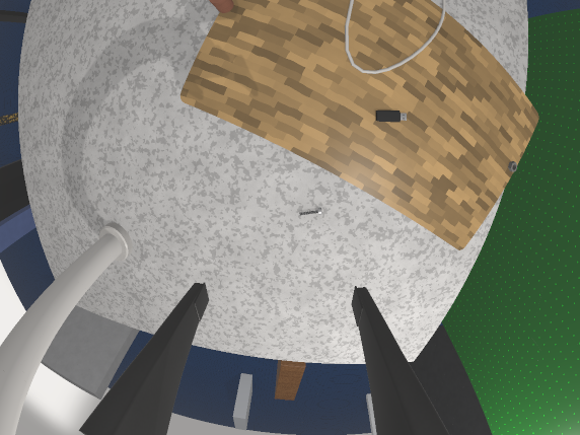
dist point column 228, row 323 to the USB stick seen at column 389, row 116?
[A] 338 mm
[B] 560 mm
B
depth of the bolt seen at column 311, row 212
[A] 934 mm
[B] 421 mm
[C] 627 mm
B
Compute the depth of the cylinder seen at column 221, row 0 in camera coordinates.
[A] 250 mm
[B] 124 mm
A
